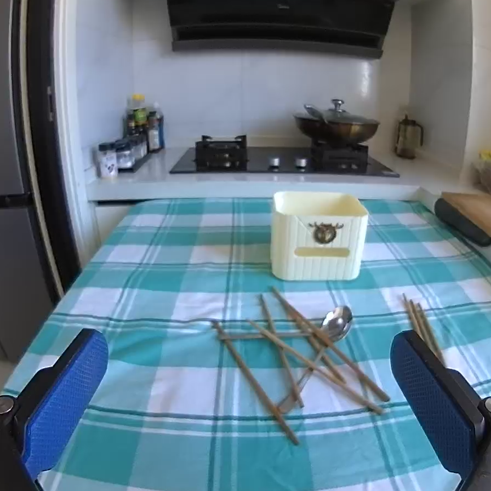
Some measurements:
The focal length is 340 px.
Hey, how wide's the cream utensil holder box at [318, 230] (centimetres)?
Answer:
15.9 cm
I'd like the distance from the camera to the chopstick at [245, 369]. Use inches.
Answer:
15.7 in
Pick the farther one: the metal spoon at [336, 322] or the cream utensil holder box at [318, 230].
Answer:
The cream utensil holder box
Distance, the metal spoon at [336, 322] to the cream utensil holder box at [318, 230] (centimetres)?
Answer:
16.1 cm
